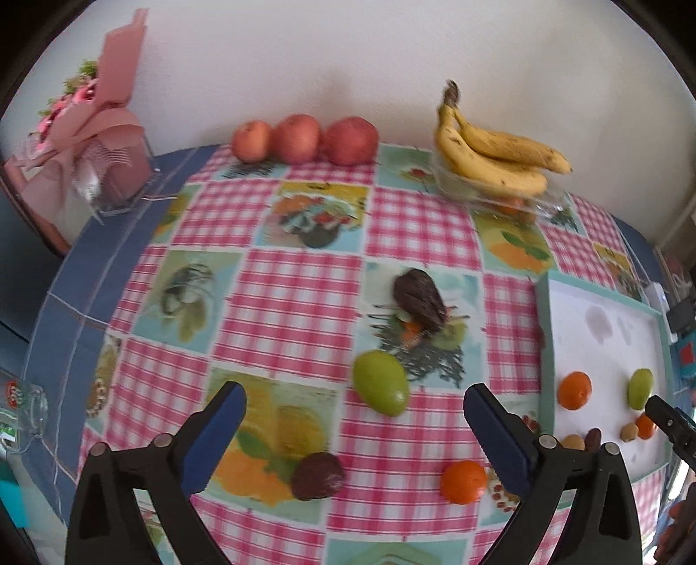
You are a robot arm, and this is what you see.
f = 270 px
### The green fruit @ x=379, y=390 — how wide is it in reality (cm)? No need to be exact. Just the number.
4

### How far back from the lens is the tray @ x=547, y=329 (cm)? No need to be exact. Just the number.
20

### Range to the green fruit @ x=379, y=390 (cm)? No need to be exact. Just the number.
17

